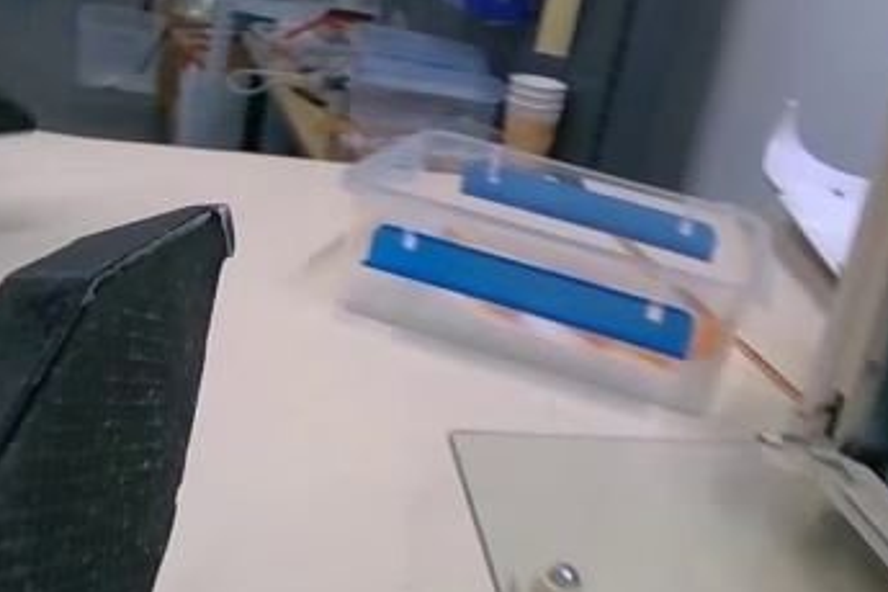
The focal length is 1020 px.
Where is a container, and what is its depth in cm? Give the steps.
Pixel: (513, 256)
Edge pixels: (359, 213), (739, 317)
Size in the image = √((739 - 359)² + (317 - 213)²) = 394 px
Physical size ≈ 18.0 cm
Depth = focal length · physical size / size in the image = 1020 · 18.0 / 394 = 46.6 cm
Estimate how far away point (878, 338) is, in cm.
37.5
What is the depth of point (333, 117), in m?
1.266
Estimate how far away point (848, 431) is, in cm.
38.1
